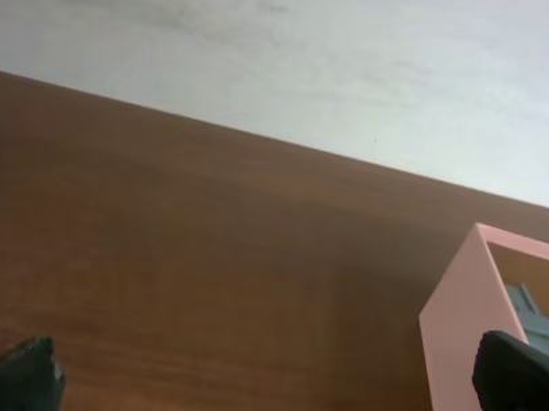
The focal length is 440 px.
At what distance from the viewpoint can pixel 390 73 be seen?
22.43 inches

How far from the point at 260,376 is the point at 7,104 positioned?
18.06 inches

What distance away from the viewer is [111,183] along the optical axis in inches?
17.20

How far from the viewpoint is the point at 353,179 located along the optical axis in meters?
0.57

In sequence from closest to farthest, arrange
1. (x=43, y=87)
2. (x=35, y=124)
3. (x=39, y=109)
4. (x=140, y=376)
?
(x=140, y=376) → (x=35, y=124) → (x=39, y=109) → (x=43, y=87)

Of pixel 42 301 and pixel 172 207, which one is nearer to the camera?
pixel 42 301

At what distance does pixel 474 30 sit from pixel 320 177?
26.4cm

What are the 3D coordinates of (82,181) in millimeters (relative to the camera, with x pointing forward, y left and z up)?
(428, 189, 23)

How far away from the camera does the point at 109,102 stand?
0.60m

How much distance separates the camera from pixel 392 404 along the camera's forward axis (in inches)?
11.66

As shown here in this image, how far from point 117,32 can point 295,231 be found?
0.36 metres

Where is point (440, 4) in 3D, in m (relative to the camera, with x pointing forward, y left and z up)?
(0.527, -0.202, 0.245)

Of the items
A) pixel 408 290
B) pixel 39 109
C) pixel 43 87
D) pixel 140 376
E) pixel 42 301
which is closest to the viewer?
pixel 140 376

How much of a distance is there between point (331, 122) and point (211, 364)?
0.41 meters

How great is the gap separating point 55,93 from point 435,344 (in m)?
0.55

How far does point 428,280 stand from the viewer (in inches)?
16.74

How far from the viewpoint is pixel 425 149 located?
61.7cm

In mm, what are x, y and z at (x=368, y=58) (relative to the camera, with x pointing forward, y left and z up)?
(563, -121, 191)

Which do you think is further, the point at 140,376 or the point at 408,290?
the point at 408,290

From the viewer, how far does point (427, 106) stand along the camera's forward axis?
588mm

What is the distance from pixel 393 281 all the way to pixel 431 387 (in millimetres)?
116

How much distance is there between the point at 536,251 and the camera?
324mm

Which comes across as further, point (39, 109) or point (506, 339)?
point (39, 109)
